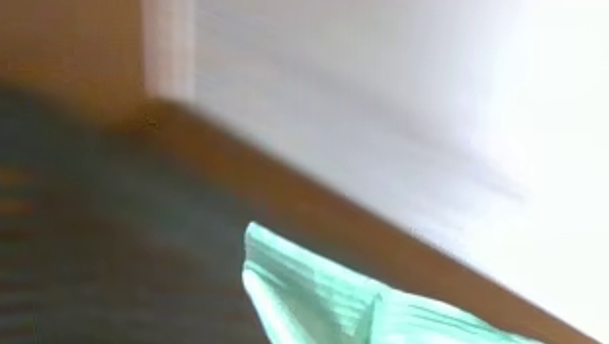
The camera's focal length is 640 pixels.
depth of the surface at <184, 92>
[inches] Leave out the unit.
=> 30.8
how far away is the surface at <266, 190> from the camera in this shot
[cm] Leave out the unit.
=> 70.8
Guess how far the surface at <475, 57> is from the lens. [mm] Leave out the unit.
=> 571
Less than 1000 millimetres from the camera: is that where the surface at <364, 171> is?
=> Yes.
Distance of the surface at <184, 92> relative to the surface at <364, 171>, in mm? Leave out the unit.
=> 230
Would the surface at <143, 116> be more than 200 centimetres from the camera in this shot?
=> No.
